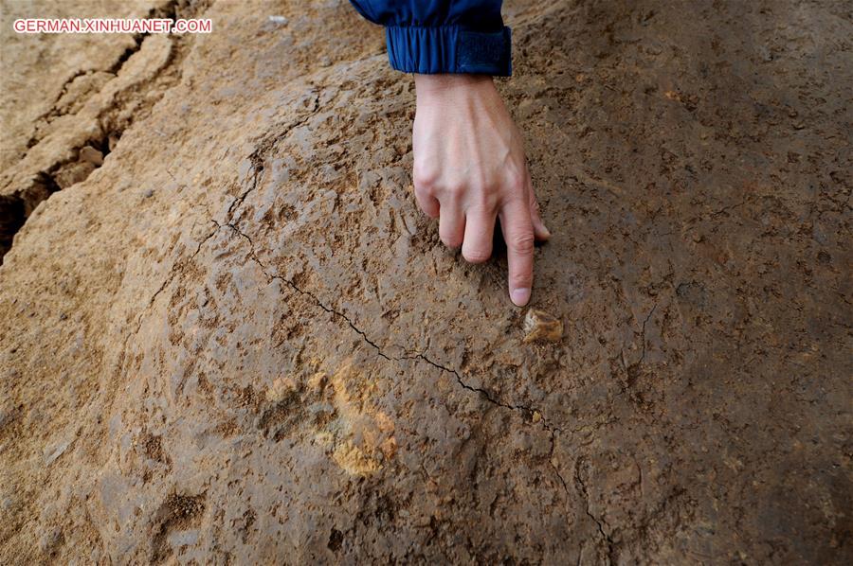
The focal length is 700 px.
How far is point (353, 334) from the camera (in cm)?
56.2
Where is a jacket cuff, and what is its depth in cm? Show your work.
Position in the image: (449, 50)
Edges: (388, 46), (511, 54)
Size in the image = √((511 − 388)² + (54 − 46)²) = 123 px
Physical size ≈ 9.2 cm
Distance from the camera = focal length × physical size ÷ size in the image = 700 × 9.2 ÷ 123 = 52.4 cm
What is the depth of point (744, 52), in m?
0.74
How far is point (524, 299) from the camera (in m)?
0.56
